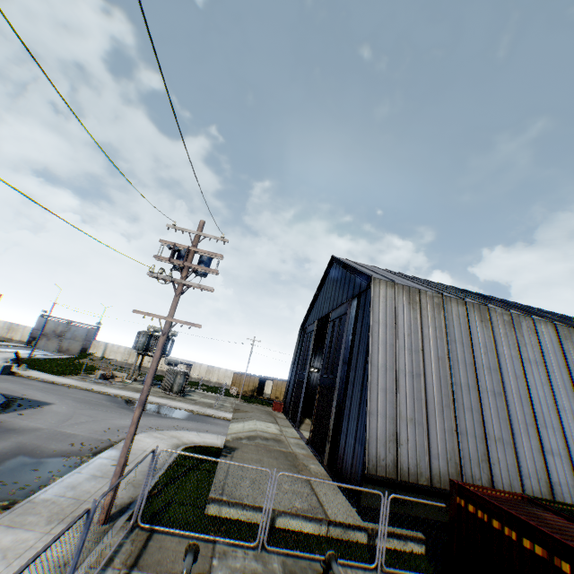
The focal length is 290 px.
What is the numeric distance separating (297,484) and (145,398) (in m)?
8.37

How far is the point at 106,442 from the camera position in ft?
49.2

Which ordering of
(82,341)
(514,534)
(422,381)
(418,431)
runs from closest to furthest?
(514,534), (418,431), (422,381), (82,341)

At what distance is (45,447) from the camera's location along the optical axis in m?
12.8

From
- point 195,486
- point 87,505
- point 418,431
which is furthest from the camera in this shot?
point 418,431

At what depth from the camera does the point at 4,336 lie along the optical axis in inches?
2083

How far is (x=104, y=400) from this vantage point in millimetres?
24297

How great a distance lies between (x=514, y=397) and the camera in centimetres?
1459

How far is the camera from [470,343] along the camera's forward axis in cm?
1562

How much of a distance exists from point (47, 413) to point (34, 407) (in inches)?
59.4

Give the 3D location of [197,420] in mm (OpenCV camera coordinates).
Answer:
(-7696, 11486, 24750)

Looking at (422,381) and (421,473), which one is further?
(422,381)

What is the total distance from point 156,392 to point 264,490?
25981mm

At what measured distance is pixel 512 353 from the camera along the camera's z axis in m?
15.8

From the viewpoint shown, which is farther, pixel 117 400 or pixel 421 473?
pixel 117 400

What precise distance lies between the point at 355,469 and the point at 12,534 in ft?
39.6

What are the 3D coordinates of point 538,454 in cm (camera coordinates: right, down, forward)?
(1179, 784, 1345)

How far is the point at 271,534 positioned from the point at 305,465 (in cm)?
680

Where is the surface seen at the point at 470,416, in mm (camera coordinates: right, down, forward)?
(8762, 6191, 13711)

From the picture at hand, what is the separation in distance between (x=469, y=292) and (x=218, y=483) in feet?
79.5

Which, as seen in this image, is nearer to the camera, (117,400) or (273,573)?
(273,573)

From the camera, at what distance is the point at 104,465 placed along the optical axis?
38.8 feet

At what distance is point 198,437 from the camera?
19.0 m
